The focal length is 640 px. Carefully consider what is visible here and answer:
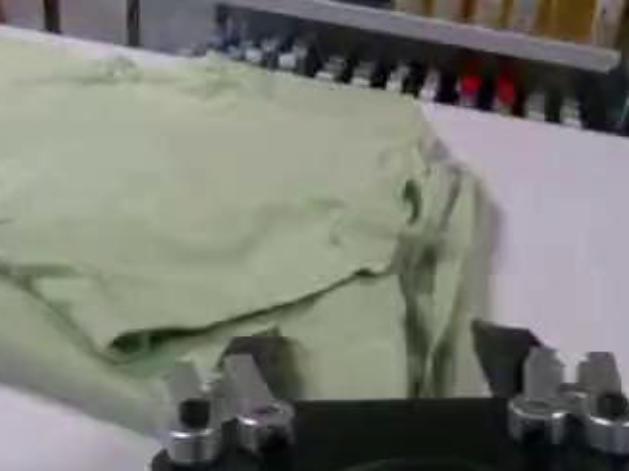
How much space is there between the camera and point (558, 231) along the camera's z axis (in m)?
0.357

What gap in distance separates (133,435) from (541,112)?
3.927 ft

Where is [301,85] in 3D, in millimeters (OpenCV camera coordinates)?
(-10, -122, 518)

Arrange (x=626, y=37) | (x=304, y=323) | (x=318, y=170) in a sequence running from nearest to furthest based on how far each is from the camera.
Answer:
(x=304, y=323) → (x=318, y=170) → (x=626, y=37)

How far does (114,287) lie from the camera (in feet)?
0.872

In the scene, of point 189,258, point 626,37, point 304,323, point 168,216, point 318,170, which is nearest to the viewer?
point 304,323

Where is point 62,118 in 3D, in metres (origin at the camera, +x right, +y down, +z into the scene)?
(-0.163, -0.077, 0.425)

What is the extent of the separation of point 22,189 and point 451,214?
0.221m

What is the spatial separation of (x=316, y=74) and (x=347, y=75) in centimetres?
7.4

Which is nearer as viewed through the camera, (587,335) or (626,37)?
(587,335)

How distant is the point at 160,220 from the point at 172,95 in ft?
0.616

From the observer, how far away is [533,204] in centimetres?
38.4

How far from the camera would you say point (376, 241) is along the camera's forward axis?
30.3 centimetres

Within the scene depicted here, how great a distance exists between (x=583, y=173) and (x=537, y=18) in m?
0.823

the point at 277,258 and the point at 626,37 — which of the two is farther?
the point at 626,37

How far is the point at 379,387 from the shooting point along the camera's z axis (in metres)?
0.226

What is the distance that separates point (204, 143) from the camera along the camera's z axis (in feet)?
1.339

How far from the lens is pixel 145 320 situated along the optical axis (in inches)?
9.68

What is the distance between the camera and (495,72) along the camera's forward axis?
4.384ft

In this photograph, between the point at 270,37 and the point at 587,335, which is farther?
the point at 270,37

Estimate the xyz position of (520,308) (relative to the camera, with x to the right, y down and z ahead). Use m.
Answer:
(0.096, 0.034, 0.291)

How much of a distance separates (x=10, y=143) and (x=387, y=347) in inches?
10.56

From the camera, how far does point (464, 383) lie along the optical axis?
0.244 meters
